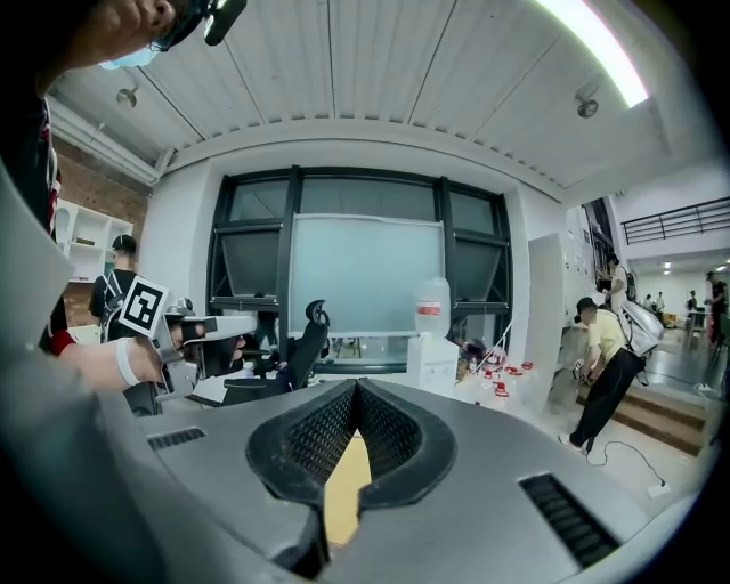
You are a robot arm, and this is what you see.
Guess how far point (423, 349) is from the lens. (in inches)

43.7

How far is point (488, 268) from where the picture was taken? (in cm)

191.1

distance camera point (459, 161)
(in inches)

56.2

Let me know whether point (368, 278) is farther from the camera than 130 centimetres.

Yes.

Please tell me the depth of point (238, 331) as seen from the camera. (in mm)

202

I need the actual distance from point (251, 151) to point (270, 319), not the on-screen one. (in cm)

177.0

